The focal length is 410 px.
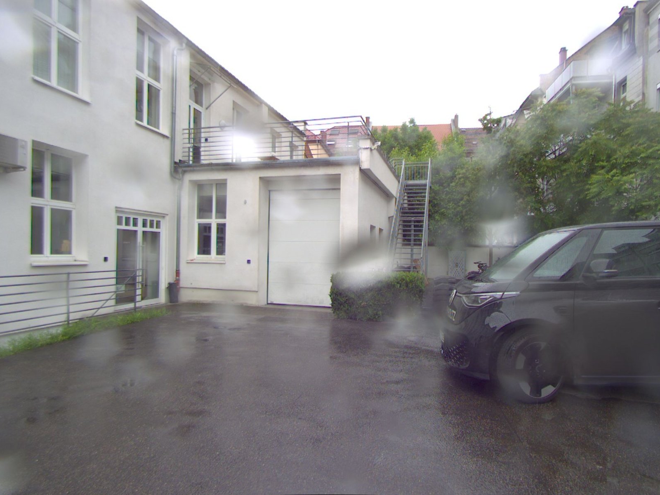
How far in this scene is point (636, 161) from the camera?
1319cm

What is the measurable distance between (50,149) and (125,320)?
4.32m

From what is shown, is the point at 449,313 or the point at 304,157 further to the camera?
the point at 304,157

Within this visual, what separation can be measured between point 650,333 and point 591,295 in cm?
64

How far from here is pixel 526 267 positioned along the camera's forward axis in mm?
4308

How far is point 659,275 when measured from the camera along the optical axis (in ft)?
13.3

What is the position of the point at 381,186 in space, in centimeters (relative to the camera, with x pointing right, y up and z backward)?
(187, 212, -1482)

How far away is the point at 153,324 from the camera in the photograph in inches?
478

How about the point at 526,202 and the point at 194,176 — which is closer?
the point at 194,176

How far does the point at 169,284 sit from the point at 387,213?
345 inches

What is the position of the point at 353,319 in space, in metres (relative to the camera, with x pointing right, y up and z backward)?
(0.51, -1.50, -8.88)

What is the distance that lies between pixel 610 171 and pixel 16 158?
53.3ft

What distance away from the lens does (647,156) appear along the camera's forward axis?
1343 cm

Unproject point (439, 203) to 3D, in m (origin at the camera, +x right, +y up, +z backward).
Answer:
(5.66, 2.16, -21.02)

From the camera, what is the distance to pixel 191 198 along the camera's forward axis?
500 inches

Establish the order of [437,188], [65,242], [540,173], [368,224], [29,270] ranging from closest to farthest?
[29,270] < [65,242] < [368,224] < [540,173] < [437,188]

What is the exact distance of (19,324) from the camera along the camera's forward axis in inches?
316

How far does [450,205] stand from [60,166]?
16809 mm

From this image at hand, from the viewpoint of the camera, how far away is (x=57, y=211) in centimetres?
1044

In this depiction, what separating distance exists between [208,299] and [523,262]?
9.77 m

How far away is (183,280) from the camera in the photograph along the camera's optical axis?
489 inches

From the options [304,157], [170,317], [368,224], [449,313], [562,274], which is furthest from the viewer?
[368,224]

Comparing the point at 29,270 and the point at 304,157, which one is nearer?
the point at 29,270
